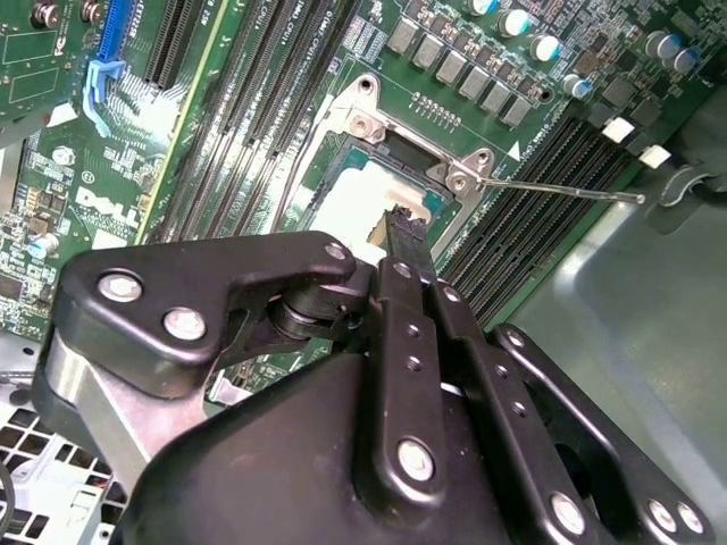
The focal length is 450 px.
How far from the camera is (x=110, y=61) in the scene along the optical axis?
0.156 metres

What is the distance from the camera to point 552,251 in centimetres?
20.9

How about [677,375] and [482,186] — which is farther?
[482,186]

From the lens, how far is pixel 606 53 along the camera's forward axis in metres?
0.165

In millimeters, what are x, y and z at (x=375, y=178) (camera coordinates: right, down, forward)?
(5, -37, 181)

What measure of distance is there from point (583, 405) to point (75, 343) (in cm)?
10.5

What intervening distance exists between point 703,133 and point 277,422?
0.642 ft

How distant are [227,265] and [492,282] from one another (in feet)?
0.509

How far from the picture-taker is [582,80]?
0.541 ft

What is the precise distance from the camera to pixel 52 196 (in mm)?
187

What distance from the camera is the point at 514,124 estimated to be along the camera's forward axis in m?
0.172

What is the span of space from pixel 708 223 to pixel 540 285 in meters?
0.074

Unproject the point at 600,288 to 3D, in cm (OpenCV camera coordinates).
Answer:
(10.2, 0.8, 19.2)

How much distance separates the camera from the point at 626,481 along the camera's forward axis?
0.087 metres

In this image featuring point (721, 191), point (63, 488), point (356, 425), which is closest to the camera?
point (356, 425)

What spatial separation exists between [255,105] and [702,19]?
0.545ft

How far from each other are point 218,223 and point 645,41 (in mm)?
181

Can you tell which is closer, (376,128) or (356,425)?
(356,425)

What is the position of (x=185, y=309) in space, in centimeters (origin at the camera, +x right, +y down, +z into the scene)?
(-2.9, 0.6, 7.3)

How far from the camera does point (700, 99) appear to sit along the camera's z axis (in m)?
0.176

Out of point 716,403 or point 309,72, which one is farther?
point 309,72

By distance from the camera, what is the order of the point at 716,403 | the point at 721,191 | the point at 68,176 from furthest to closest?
the point at 68,176 → the point at 721,191 → the point at 716,403

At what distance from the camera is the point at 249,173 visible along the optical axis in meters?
0.183
